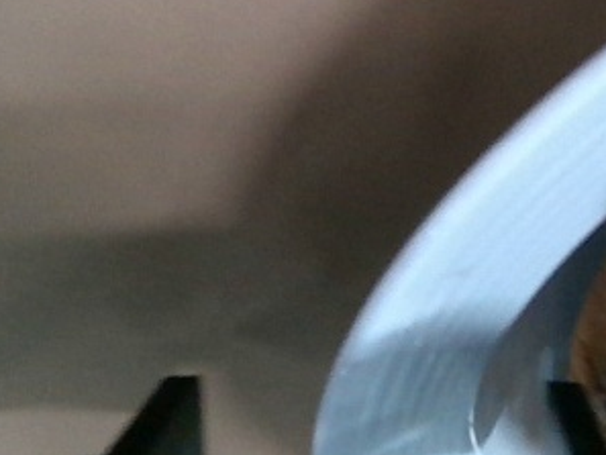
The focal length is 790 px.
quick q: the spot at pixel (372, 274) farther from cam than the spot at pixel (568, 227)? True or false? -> True
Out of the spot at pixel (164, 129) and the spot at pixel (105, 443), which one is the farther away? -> The spot at pixel (105, 443)
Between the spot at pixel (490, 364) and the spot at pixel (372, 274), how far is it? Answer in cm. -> About 2.8 centimetres
